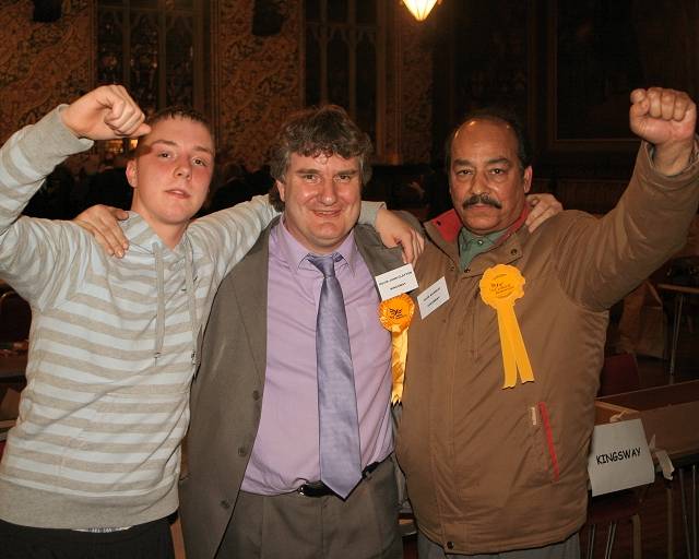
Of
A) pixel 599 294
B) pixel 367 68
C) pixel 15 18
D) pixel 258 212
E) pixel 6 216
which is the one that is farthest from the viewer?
pixel 367 68

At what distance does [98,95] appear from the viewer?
5.27ft

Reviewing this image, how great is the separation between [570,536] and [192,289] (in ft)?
4.03

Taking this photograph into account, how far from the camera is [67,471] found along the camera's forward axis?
6.00ft

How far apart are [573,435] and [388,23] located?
1318 cm

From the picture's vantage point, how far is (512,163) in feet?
8.06

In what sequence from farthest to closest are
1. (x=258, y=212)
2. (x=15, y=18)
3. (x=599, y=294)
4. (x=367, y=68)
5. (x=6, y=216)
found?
(x=367, y=68) > (x=15, y=18) > (x=258, y=212) > (x=599, y=294) > (x=6, y=216)

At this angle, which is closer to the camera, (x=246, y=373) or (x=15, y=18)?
(x=246, y=373)

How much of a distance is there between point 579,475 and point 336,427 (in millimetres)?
674

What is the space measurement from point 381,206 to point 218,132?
10.8 m

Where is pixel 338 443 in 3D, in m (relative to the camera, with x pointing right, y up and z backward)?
(-0.03, -0.45, -2.30)

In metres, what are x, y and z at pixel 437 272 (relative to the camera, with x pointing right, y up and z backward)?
(0.26, 0.02, -2.50)

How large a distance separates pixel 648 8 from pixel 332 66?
18.0 feet

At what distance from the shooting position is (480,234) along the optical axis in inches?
96.3

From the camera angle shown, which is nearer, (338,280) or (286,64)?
(338,280)

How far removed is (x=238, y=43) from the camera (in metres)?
13.2

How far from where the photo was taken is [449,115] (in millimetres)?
14352

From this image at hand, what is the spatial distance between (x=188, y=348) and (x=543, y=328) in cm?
94

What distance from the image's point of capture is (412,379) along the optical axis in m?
2.42

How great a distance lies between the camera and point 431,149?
14.9 meters

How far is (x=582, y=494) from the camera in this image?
7.68ft

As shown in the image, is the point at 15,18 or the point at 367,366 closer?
the point at 367,366

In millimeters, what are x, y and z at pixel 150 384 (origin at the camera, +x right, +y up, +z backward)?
(-450, -238, -1920)
